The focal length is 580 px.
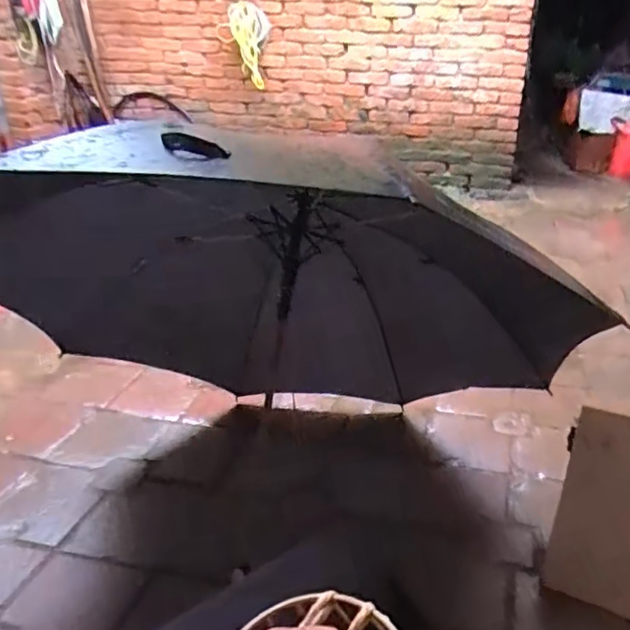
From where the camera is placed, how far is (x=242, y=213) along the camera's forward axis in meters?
1.078

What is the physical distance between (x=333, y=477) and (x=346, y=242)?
1.747ft

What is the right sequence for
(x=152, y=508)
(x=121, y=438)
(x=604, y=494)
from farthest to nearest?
(x=121, y=438) > (x=152, y=508) > (x=604, y=494)

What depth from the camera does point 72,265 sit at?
3.764 ft

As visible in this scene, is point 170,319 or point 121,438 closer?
point 170,319

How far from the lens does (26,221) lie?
1071 mm

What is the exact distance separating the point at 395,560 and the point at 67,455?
79.6 cm

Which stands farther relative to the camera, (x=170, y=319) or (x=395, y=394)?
(x=395, y=394)

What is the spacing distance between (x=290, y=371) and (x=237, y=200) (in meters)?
0.547

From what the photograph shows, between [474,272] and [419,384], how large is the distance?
39.1 cm

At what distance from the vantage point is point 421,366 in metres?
1.371

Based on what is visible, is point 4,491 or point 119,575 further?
point 4,491

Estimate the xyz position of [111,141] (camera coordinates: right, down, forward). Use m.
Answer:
(-0.221, -0.193, 0.673)

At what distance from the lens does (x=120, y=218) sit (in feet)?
3.537

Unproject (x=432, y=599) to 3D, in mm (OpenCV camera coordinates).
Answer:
(213, 508, 1021)

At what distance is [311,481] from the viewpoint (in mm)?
1279

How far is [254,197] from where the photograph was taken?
3.402ft

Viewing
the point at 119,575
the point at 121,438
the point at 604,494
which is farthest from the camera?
the point at 121,438

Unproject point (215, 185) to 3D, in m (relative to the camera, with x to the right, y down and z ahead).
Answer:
(-0.165, -0.221, 1.012)

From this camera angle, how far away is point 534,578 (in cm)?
99.4

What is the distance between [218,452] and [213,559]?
11.61 inches

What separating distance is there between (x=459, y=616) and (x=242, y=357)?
2.395ft

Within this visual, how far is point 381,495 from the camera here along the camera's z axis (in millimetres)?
1225
